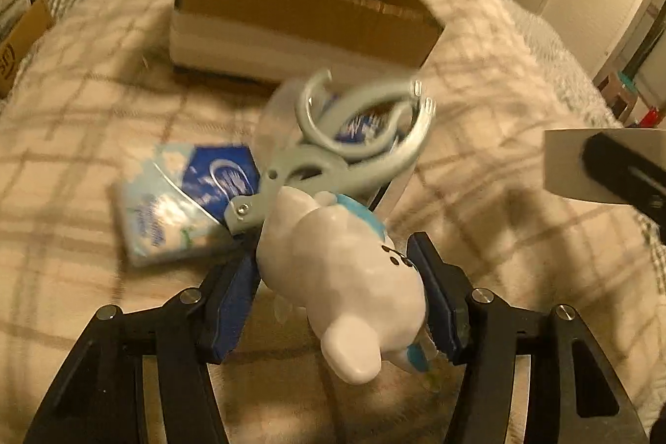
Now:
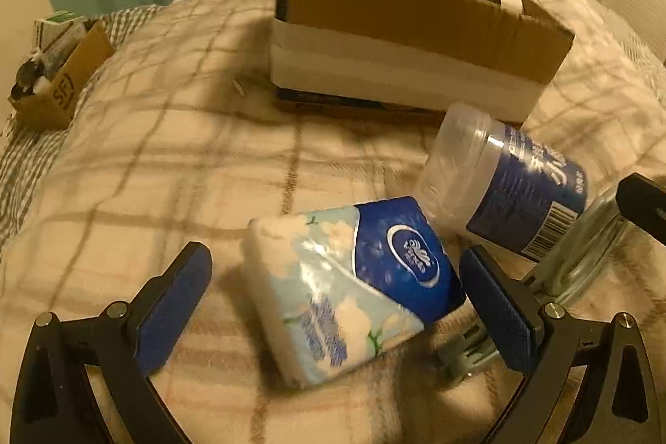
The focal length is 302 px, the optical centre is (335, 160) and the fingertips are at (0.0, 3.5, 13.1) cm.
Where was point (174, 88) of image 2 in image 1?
[96, 62]
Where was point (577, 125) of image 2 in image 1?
[445, 108]
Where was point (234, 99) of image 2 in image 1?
[140, 72]
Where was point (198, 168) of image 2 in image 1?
[103, 124]
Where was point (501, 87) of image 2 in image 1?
[366, 68]
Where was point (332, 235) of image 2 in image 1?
[169, 160]
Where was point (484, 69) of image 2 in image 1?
[347, 53]
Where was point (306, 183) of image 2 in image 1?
[177, 135]
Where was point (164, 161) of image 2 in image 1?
[80, 119]
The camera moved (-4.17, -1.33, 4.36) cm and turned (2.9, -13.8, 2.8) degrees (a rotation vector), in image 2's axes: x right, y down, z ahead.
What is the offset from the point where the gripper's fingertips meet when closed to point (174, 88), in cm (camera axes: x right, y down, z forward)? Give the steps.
Same point in image 1: (96, 62)
Lens distortion: too large to triangulate
Estimated depth ≈ 20.4 cm
Right of the camera ≈ -12.4 cm
Down from the camera ≈ -5.5 cm
From the fingertips = (right, down, depth) − fingertips = (-12.4, -5.5, 20.4) − (0.0, 3.5, 13.1) = (-12.4, -9.0, 7.3) cm
Is that point where the fingertips would close? no
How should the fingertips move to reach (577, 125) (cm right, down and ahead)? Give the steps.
Same point in image 1: (445, 108)
Lens distortion: too large to triangulate
Estimated depth ≈ 18.5 cm
Right of the camera ≈ 19.6 cm
Down from the camera ≈ -2.8 cm
From the fingertips = (right, down, depth) − fingertips = (19.6, -2.8, 18.5) − (0.0, 3.5, 13.1) = (19.6, -6.3, 5.4) cm
Is that point where the fingertips would close? no
